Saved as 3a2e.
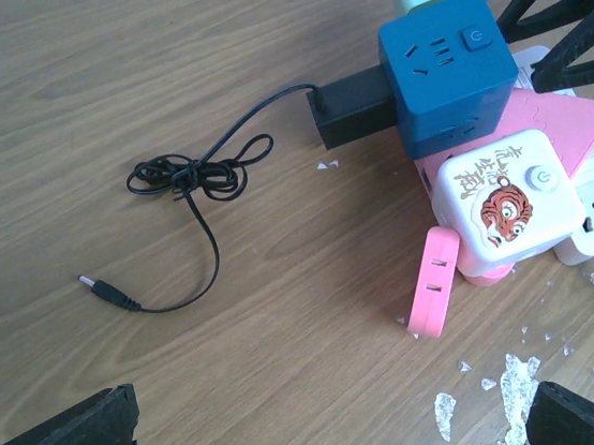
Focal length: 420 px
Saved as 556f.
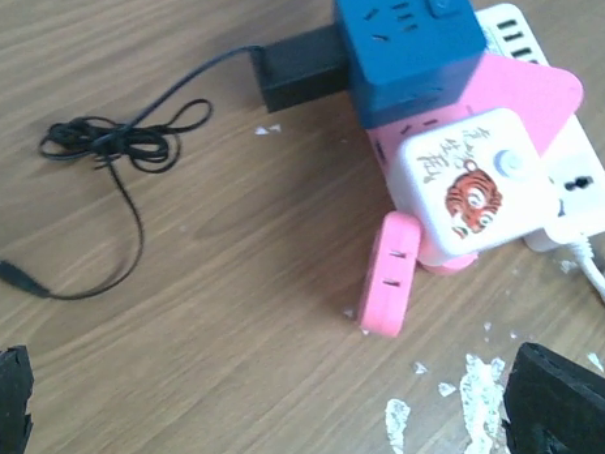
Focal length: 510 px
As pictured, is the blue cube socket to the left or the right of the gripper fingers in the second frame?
right

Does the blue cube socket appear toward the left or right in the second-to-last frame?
right

